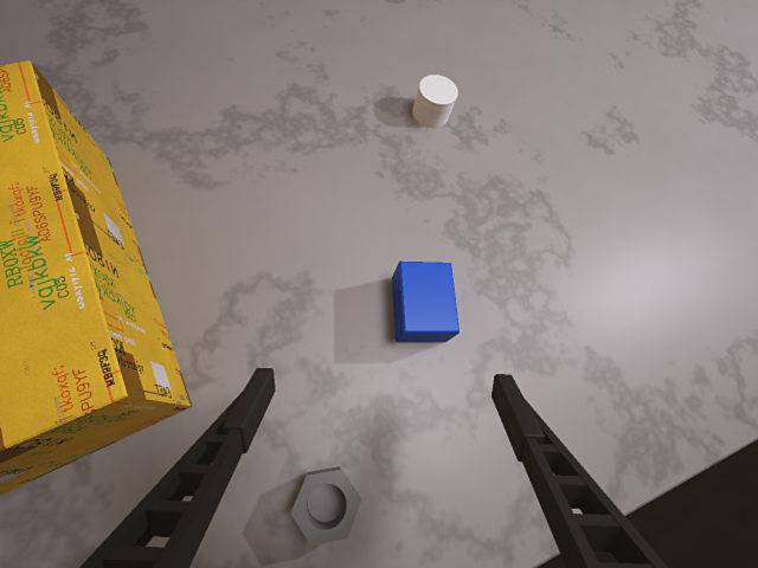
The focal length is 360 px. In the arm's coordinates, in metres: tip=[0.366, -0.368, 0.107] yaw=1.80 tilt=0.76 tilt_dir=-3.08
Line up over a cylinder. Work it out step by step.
Cylinder: at (435, 101)
Where the gripper would land, going straight down: (359, 399)
Error right in the picture ≈ 0.049 m
Error up in the picture ≈ 0.234 m
Picture right, in the arm's axes = (cos(yaw), sin(yaw)) = (cos(1.80), sin(1.80)) = (-0.227, 0.974)
Picture up, in the arm's axes = (-sin(yaw), cos(yaw)) = (-0.974, -0.227)
Move = error right * picture right + error up * picture up = 0.049 * (-0.227, 0.974) + 0.234 * (-0.974, -0.227) = (-0.239, -0.005) m
Goal = tip + move = (0.366, -0.368) + (-0.239, -0.005) = (0.127, -0.373) m
Distance to move = sqrt((-0.239)^2 + (-0.005)^2) = 0.239 m
Lined up before moving (within 0.02 m)? 0.239 >= 0.02, so no
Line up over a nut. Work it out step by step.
Nut: at (339, 523)
Where the gripper would land, going straight down: (359, 399)
Error right in the picture ≈ -0.008 m
Error up in the picture ≈ -0.063 m
Picture right, in the arm's axes = (cos(yaw), sin(yaw)) = (cos(1.80), sin(1.80)) = (-0.227, 0.974)
Picture up, in the arm's axes = (-sin(yaw), cos(yaw)) = (-0.974, -0.227)
Move = error right * picture right + error up * picture up = -0.008 * (-0.227, 0.974) + (-0.063) * (-0.974, -0.227) = (0.063, 0.007) m
Goal = tip + move = (0.366, -0.368) + (0.063, 0.007) = (0.429, -0.361) m
Distance to move = sqrt(0.063^2 + 0.007^2) = 0.063 m
Lined up before moving (within 0.02 m)? 0.063 >= 0.02, so no
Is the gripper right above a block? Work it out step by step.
Block: at (424, 302)
Where the gripper would land, going straight down: (359, 399)
Error right in the picture ≈ 0.036 m
Error up in the picture ≈ 0.057 m
Picture right, in the arm's axes = (cos(yaw), sin(yaw)) = (cos(1.80), sin(1.80)) = (-0.227, 0.974)
Picture up, in the arm's axes = (-sin(yaw), cos(yaw)) = (-0.974, -0.227)
Move = error right * picture right + error up * picture up = 0.036 * (-0.227, 0.974) + 0.057 * (-0.974, -0.227) = (-0.064, 0.022) m
Goal = tip + move = (0.366, -0.368) + (-0.064, 0.022) = (0.302, -0.346) m
Distance to move = sqrt((-0.064)^2 + 0.022^2) = 0.068 m
Lined up (within 0.02 m)? 0.068 >= 0.02, so no
